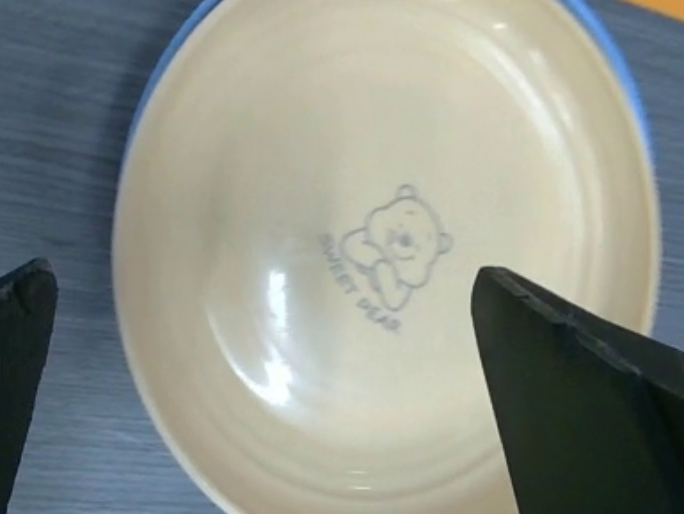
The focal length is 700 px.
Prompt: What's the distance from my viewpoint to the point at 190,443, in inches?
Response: 7.9

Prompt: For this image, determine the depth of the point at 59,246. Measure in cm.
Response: 22.6

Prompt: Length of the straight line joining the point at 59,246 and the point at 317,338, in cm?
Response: 9.1

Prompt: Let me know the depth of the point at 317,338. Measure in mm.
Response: 237

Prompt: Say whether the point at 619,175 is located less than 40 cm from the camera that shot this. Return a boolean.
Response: true

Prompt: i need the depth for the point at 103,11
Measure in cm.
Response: 22.5

